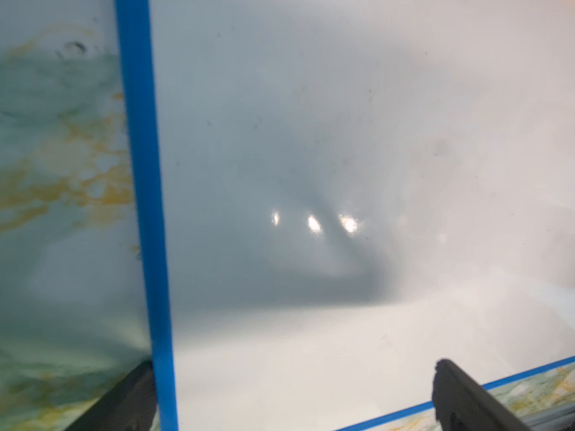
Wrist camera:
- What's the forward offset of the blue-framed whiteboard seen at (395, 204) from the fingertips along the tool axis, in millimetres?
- 18 millimetres
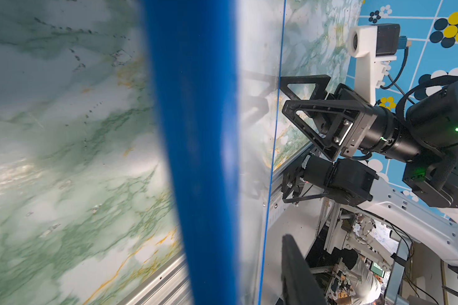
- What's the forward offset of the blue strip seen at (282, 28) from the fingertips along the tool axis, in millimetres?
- 258 millimetres
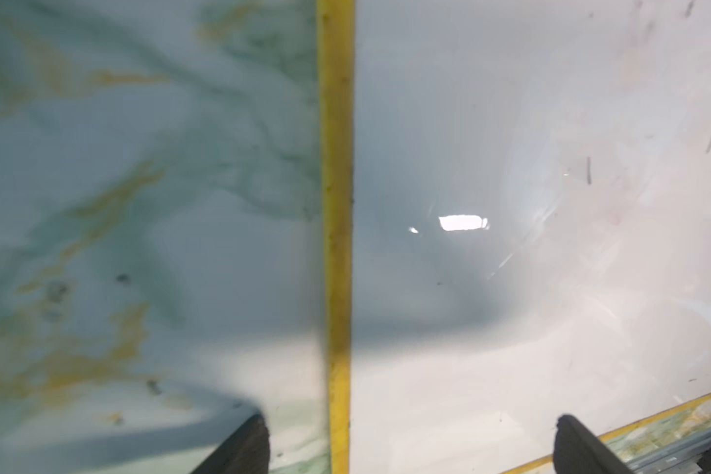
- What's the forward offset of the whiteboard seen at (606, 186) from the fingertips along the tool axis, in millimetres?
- 31 millimetres
